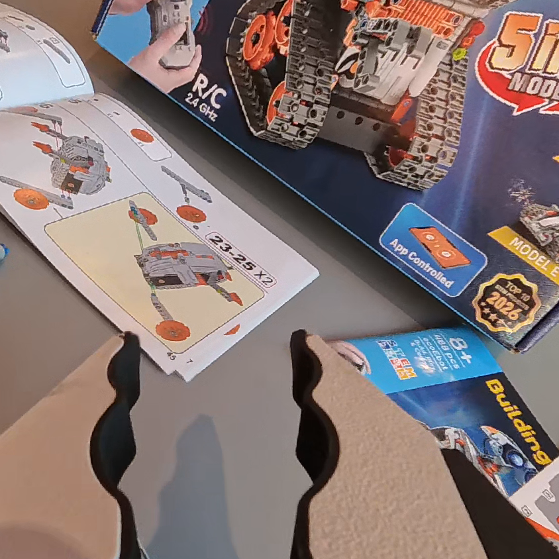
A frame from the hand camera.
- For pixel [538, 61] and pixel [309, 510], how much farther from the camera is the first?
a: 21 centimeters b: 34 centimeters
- a
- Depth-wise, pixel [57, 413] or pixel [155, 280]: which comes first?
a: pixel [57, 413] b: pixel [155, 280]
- a
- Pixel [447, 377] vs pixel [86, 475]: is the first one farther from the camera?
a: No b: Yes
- b
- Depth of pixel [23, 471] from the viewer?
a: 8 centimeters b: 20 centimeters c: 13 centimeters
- a
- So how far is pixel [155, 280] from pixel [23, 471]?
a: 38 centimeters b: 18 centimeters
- b
